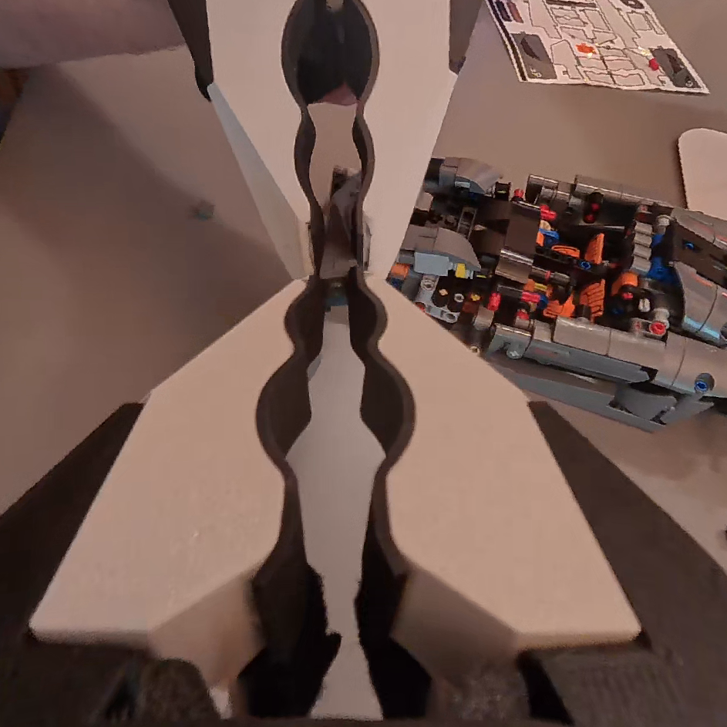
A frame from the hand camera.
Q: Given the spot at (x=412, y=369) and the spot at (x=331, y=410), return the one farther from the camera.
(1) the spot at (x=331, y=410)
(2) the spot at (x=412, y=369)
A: 1
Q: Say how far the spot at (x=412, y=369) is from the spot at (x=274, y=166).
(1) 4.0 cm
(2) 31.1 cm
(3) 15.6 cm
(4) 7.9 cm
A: 4
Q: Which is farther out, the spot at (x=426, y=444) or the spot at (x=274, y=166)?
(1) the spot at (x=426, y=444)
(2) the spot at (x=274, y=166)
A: 2
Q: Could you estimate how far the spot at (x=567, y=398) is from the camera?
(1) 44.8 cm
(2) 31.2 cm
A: 2
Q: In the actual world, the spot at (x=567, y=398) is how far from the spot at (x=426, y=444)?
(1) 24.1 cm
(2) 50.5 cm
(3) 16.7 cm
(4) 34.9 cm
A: 1
